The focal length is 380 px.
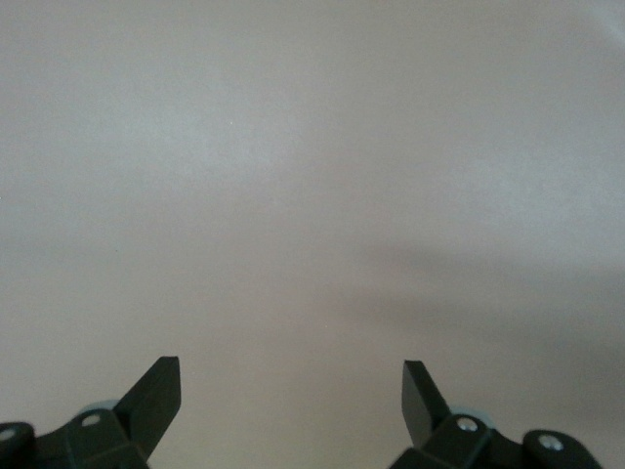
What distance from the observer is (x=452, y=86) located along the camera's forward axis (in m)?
0.571

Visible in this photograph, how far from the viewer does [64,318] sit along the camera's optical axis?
62.0cm

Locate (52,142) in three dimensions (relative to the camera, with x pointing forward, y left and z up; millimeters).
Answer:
(588, 413, 151)

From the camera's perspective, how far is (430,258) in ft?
1.971

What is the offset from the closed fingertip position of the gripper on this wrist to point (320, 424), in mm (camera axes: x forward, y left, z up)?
(470, -19, -251)

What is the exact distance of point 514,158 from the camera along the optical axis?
58.2 centimetres

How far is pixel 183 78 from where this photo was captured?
57.5cm

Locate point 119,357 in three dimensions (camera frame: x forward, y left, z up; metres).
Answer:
(0.626, 0.327, -0.197)

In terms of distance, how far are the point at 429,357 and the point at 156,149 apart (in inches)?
21.58

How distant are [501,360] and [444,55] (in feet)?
1.610

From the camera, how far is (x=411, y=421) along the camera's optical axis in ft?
0.438

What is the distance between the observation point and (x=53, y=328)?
622 millimetres

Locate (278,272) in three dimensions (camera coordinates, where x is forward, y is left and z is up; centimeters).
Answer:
(60.6, 5.9, -5.3)

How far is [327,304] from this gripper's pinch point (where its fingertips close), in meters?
0.450

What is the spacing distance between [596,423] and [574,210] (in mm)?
359

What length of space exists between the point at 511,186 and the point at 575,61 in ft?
0.674

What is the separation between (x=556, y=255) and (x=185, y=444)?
68.9cm

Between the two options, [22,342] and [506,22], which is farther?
[22,342]

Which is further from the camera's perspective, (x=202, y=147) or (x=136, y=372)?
(x=136, y=372)

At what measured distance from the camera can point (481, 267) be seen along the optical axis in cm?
60.1

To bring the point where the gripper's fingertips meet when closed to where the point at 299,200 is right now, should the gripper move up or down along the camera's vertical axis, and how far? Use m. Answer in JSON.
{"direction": "up", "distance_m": 0.122}

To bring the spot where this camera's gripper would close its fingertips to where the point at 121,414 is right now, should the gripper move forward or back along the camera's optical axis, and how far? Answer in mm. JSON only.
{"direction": "back", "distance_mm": 50}

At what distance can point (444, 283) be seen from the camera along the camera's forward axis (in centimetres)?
60.5

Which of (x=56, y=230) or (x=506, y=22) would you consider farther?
(x=56, y=230)

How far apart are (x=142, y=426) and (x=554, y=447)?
117 millimetres
